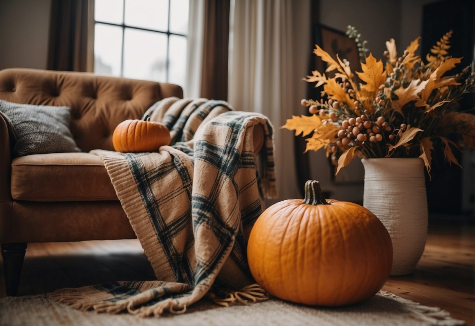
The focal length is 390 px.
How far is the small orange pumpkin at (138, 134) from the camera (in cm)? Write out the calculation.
Edge pixels: (112, 136), (170, 135)
Real span ≈ 21.6 cm
Apparent span = √((170 - 112)² + (136 - 135)²) = 58 px
Depth = focal length × real span / apparent span = 390 × 21.6 / 58 = 145.2 cm
